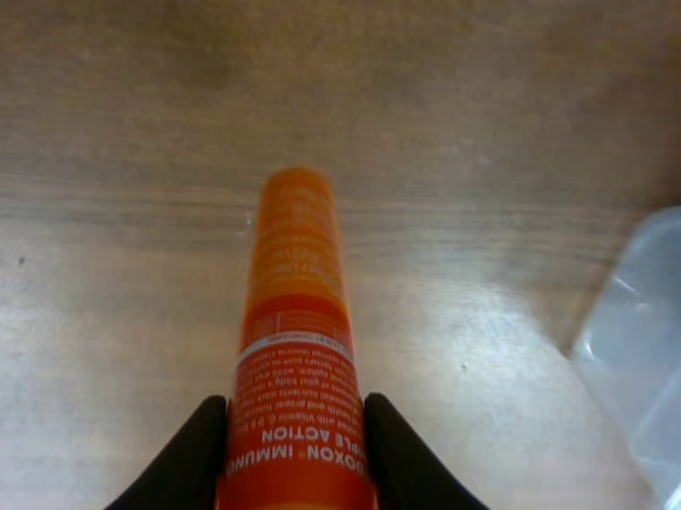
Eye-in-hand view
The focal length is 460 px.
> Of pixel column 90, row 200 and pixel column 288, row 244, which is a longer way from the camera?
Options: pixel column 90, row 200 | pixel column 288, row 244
pixel column 90, row 200
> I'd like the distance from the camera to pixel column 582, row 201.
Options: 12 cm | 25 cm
25 cm
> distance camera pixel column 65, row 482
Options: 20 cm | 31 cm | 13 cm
31 cm
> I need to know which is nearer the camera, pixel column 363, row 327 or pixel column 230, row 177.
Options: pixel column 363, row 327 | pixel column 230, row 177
pixel column 230, row 177
